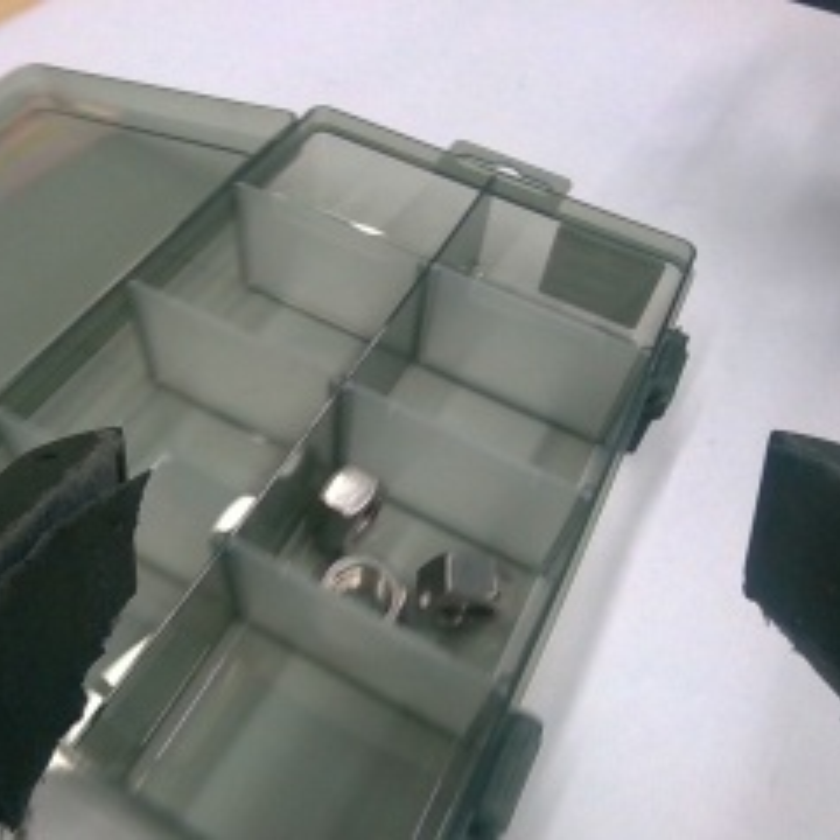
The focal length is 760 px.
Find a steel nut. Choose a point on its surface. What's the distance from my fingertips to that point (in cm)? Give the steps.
Where the fingertips would meet: pixel (439, 470), depth ~ 11.4 cm
Steel nut: pixel (460, 572), depth ~ 17.8 cm
Forward = object depth - fingertip depth = 17.8 - 11.4 = 6.4 cm
Right of the fingertips ~ 1.0 cm
Down from the fingertips ~ 2.8 cm
Distance = sqrt(forward**2 + right**2 + down**2) = sqrt(6.4**2 + 1.0**2 + 2.8**2) = 7.1 cm
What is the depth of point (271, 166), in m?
0.241
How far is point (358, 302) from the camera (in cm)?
23.7
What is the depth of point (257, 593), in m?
0.169
